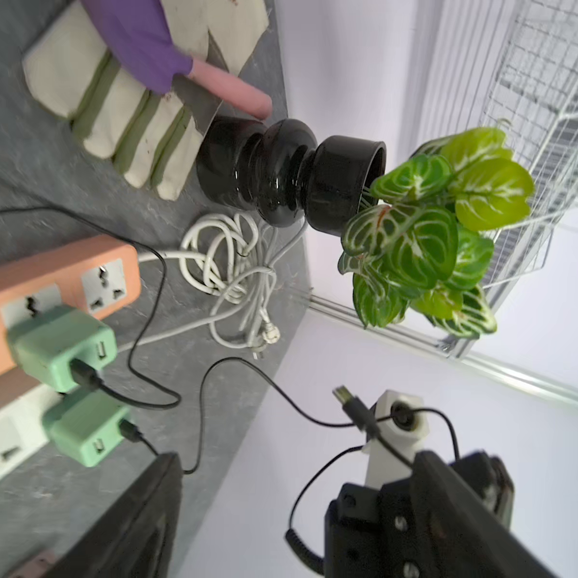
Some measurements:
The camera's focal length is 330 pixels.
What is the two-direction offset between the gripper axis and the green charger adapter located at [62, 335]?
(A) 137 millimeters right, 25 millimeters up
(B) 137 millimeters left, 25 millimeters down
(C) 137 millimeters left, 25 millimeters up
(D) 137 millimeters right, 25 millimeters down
B
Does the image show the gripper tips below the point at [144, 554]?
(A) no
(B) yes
A
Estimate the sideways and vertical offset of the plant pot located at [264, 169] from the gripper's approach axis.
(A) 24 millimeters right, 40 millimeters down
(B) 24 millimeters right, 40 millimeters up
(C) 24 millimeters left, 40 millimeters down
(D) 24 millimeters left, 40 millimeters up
D
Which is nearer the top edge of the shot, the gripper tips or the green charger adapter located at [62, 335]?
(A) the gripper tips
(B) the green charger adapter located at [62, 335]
B
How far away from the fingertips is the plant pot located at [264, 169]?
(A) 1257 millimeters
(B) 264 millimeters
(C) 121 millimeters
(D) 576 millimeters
B
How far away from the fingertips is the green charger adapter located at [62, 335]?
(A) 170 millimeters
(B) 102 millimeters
A
